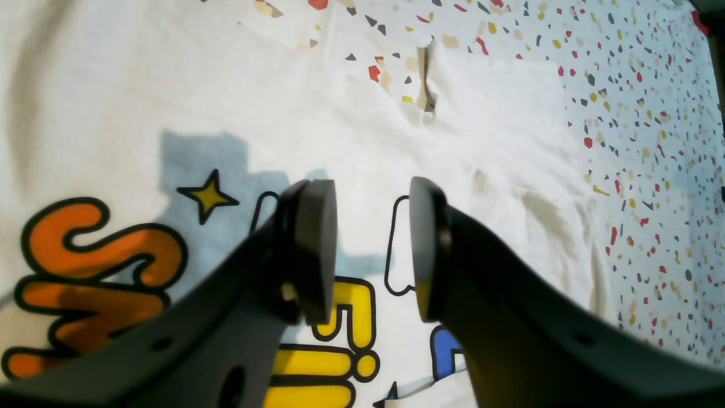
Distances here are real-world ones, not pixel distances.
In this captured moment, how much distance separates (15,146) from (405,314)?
222 mm

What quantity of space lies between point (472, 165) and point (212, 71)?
198 mm

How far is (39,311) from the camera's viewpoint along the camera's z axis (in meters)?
0.145

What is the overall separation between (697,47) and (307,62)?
0.678 meters

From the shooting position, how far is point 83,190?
158 mm

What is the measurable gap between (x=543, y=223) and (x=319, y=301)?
0.273m

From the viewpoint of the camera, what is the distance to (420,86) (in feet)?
0.872

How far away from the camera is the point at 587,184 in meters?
0.342

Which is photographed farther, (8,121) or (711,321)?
(711,321)

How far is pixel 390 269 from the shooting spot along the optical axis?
0.228m

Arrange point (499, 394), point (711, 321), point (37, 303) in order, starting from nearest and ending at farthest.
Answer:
point (499, 394) < point (37, 303) < point (711, 321)

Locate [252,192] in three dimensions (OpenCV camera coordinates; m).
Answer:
(-0.062, -0.006, 0.194)

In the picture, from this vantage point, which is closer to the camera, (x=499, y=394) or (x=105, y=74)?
(x=499, y=394)

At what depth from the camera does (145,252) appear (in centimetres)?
16.6

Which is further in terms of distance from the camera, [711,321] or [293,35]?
[711,321]

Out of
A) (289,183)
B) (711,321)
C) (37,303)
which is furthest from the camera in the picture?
(711,321)

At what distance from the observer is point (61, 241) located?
5.98 inches

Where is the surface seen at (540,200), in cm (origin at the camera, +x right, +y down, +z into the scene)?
(16.1, -0.3, 30.1)

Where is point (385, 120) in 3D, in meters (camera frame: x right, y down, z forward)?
(0.016, -0.060, 0.243)

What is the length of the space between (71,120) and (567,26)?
45.3cm

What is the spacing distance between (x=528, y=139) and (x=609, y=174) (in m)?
0.134

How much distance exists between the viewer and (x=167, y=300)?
0.166 m

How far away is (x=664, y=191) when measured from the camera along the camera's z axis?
41.2cm
